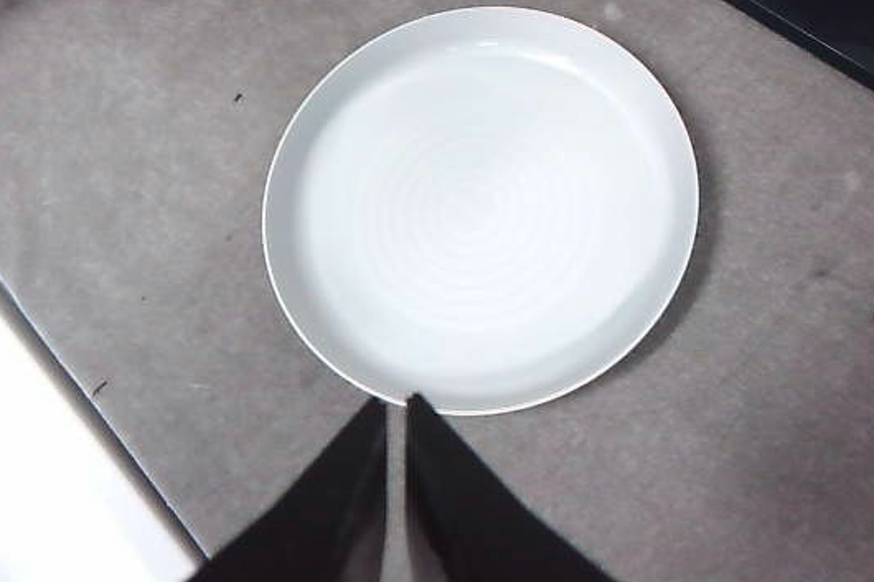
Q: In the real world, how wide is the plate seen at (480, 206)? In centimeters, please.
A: 18.3 centimetres
